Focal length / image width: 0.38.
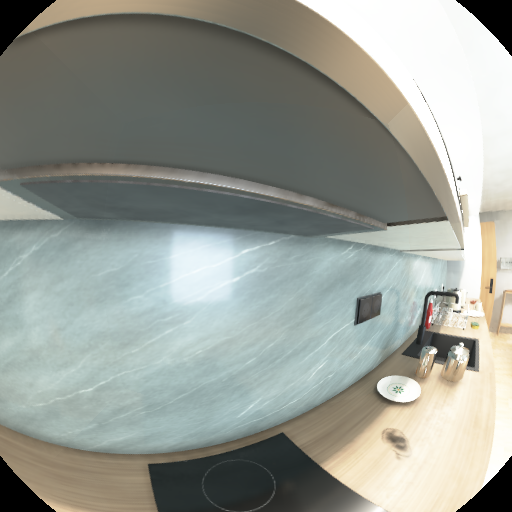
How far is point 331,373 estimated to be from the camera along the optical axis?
50.7 centimetres

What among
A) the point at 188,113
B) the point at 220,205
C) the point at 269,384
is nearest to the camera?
the point at 188,113

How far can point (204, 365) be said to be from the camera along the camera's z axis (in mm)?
327

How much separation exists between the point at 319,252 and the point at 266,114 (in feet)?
1.398

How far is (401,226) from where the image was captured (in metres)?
0.271

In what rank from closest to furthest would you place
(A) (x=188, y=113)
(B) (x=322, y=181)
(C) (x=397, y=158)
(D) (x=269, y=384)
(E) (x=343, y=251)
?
(A) (x=188, y=113)
(C) (x=397, y=158)
(B) (x=322, y=181)
(D) (x=269, y=384)
(E) (x=343, y=251)

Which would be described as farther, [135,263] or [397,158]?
[135,263]

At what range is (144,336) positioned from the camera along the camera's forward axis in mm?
278

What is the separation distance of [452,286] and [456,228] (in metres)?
3.006

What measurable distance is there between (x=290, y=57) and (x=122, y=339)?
385mm

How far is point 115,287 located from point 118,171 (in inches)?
9.00

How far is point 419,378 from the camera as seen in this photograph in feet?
1.600

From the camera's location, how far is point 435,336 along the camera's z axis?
2.761ft

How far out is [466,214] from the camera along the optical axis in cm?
27.3

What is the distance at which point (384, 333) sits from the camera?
2.246 feet

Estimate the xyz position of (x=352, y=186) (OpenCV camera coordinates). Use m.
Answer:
(0.085, -0.062, 0.151)

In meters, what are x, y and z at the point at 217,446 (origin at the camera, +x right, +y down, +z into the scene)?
(-0.097, 0.478, 0.318)

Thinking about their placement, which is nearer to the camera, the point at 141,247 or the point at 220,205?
the point at 220,205

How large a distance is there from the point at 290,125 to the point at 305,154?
0.102 ft

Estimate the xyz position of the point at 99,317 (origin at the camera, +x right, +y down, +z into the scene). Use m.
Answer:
(-0.260, 0.102, 0.241)

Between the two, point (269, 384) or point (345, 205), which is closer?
point (345, 205)

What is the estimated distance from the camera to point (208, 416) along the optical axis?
0.322 metres

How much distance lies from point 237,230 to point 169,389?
0.341 meters
